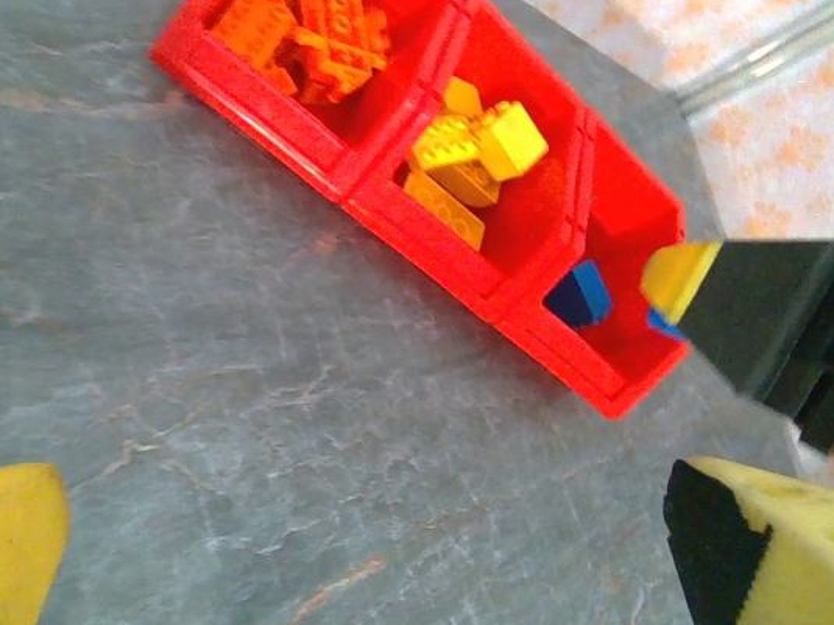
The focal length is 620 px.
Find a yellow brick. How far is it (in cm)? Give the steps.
Location: (512, 145)
Edge pixels: (486, 111), (526, 170)
Size in pixels = √((526 − 486)² + (170 − 111)²) = 71 px
True size ≈ 4.7 cm
Depth = focal length × true size ÷ size in pixels = 620 × 4.7 ÷ 71 = 41.0 cm
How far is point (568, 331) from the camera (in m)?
0.378
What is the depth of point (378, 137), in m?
0.321
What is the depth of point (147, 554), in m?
0.239
